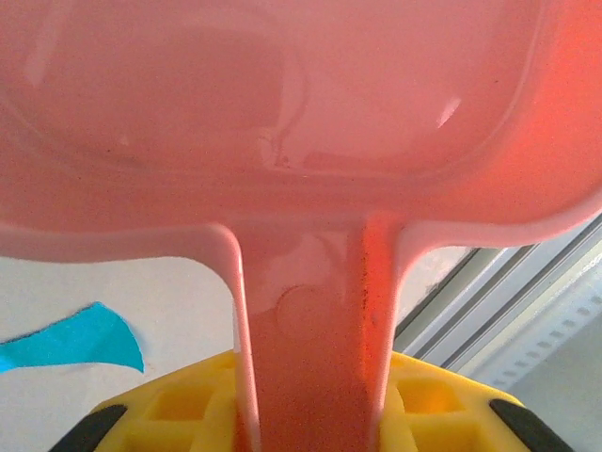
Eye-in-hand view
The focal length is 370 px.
Pixel (x=165, y=280) has a depth from the camera of 0.135 m.
The teal scrap at pixel (x=80, y=342) has a depth from the camera of 0.141 m.
The dustpan at pixel (x=301, y=123) has a depth from the camera of 0.085 m.
Pixel (x=338, y=104) has a depth from the camera of 0.085 m.
Pixel (x=542, y=146) has a depth from the camera of 0.078 m.
Pixel (x=521, y=154) has a depth from the camera of 0.080 m.
From the viewpoint of this photo, pixel (x=96, y=191) is 0.070 m away.
